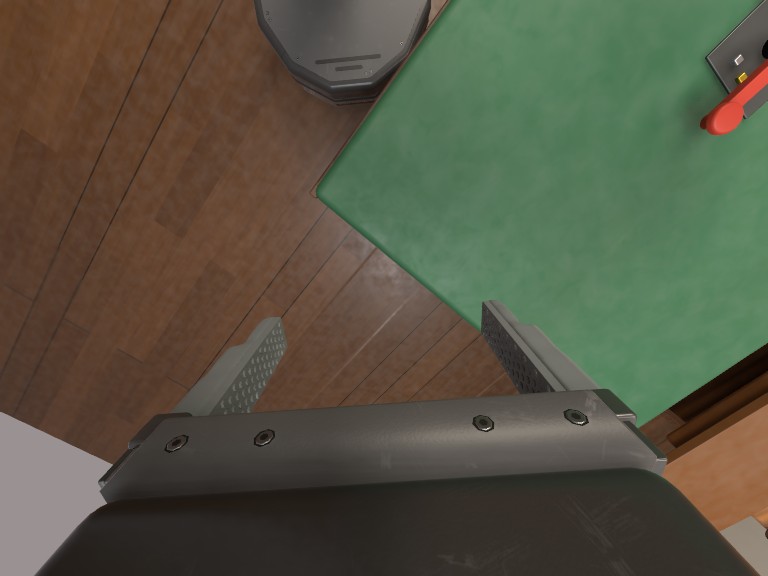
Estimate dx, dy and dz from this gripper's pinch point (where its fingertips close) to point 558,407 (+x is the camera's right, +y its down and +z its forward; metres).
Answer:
(0.042, 0.008, -0.095)

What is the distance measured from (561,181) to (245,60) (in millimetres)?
1226

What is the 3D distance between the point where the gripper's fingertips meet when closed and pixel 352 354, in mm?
1417

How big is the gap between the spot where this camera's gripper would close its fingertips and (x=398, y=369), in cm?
146.6

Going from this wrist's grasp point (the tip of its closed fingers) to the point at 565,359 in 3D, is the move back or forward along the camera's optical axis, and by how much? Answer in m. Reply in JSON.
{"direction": "back", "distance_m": 0.059}

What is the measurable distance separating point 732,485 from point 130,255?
2.150 metres

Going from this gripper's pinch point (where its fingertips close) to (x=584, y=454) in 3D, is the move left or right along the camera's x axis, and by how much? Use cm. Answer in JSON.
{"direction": "right", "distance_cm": 4.0}

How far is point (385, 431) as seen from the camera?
0.215 feet

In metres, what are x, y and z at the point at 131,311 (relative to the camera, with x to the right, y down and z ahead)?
(-1.262, 0.117, 1.439)

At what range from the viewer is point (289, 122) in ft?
3.762

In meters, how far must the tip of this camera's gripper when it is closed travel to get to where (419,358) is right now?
1.435

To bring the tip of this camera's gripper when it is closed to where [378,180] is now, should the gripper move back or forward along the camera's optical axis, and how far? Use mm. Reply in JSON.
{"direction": "forward", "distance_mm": 265}

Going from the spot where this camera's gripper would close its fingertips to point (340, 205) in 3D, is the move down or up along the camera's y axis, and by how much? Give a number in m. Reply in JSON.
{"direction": "up", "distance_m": 0.147}

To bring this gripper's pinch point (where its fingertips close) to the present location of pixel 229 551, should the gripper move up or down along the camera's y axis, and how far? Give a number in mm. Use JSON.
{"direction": "down", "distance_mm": 21}

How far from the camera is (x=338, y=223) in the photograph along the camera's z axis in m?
1.287

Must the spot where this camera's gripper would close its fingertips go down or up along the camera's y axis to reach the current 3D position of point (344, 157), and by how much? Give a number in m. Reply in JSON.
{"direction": "up", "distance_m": 0.210}

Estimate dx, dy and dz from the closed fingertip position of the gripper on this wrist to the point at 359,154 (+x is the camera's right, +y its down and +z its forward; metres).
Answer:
(-0.034, -0.213, 0.252)

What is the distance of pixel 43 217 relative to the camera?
1.276 meters

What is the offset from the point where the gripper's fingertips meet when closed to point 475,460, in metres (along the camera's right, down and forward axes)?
(0.019, 0.014, -0.105)

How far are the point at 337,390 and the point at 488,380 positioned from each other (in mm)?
841
